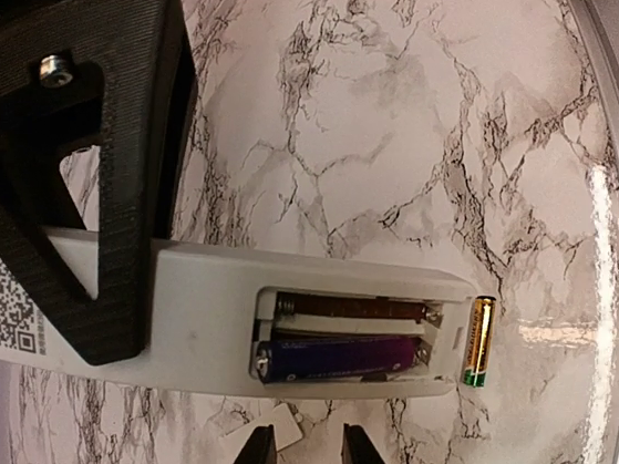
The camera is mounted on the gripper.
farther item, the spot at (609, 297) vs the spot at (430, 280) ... spot at (609, 297)
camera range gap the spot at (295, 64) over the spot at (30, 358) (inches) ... 8.1
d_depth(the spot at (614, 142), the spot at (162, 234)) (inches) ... 2.1
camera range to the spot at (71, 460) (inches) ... 11.7
